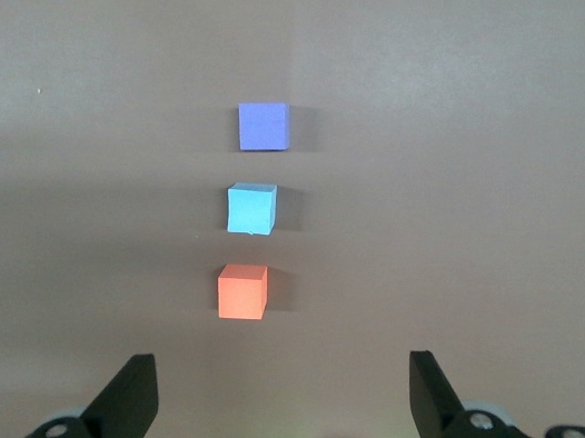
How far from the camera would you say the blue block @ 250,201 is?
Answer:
57.4 cm
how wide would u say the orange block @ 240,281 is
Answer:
6.7 cm
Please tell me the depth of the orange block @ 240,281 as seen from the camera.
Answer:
60.1 cm
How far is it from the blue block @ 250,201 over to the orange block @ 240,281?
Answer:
11.6 cm
